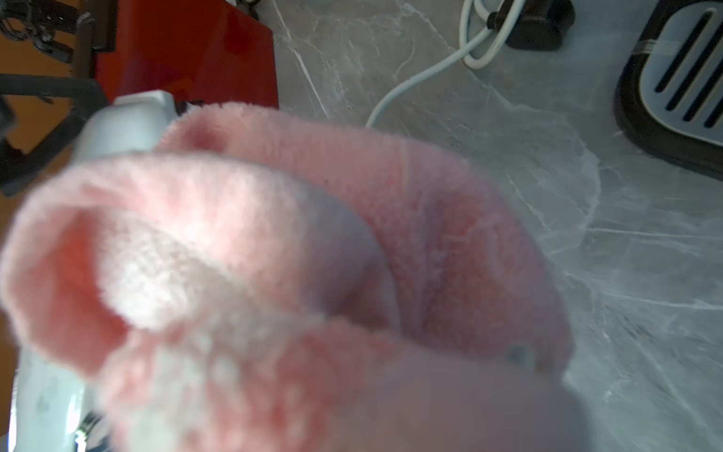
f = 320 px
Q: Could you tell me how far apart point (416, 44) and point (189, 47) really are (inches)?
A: 9.5 inches.
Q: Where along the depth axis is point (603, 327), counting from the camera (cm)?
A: 23.3 centimetres.
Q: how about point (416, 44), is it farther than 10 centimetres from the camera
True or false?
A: True.
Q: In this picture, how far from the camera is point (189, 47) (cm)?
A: 31.0 centimetres.
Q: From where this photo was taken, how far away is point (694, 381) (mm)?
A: 212 millimetres.
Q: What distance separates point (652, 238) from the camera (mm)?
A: 223 millimetres.
